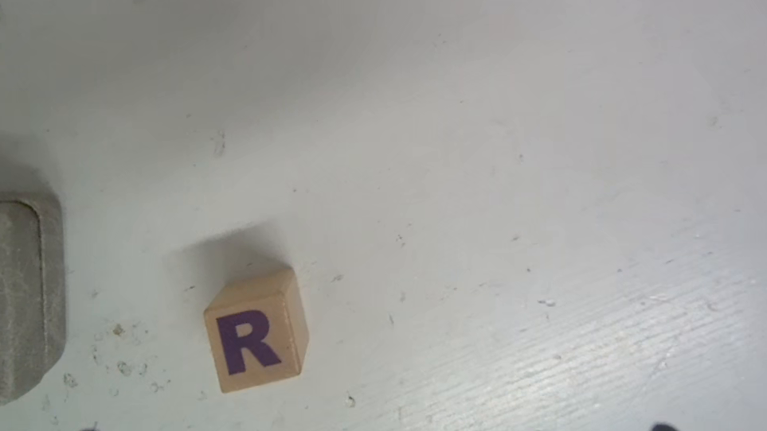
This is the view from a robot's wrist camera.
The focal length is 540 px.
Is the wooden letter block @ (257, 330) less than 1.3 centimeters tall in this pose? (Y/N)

N

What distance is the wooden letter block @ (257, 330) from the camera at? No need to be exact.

It's about 19 centimeters away.

